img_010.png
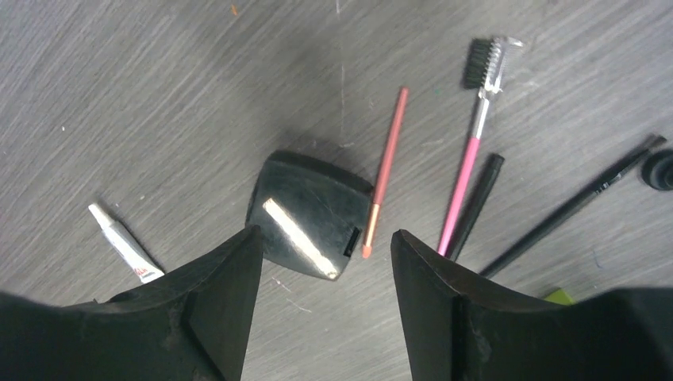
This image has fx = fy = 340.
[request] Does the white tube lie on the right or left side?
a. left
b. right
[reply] a. left
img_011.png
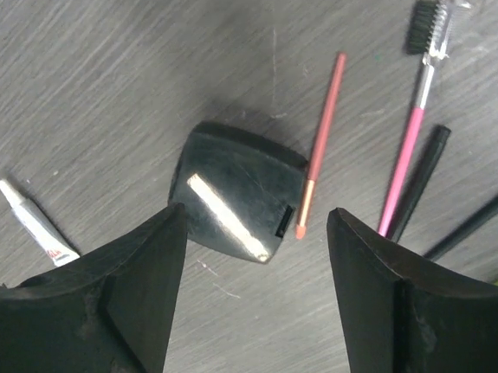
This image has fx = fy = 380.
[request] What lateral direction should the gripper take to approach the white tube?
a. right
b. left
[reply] b. left
